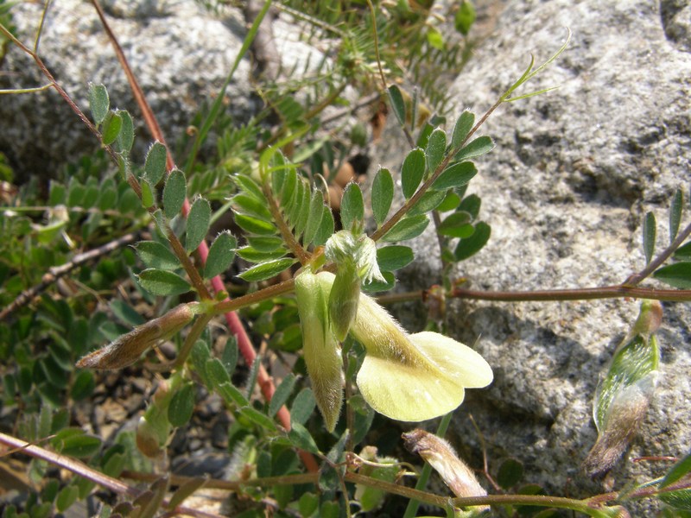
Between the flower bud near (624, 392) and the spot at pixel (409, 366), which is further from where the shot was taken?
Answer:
the flower bud near (624, 392)
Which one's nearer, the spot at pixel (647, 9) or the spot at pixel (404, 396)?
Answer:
the spot at pixel (404, 396)
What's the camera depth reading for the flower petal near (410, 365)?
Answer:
~4.9 inches
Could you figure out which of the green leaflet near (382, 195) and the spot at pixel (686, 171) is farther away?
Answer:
the spot at pixel (686, 171)
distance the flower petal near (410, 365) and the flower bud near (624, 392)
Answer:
~1.6 inches
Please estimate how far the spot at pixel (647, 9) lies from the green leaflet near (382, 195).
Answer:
~3.3 inches
